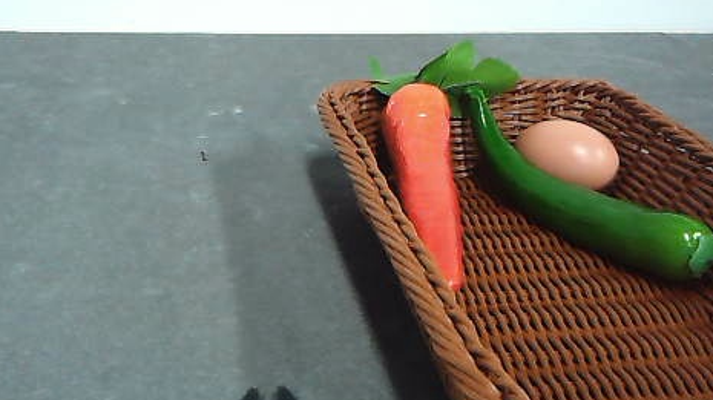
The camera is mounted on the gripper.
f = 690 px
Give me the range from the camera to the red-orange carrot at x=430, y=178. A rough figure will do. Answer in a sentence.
It's roughly 14 inches from the lens.
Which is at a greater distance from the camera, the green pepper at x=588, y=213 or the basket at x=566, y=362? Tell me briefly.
The green pepper.
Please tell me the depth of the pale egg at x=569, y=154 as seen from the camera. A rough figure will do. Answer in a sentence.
Its depth is about 16 inches.
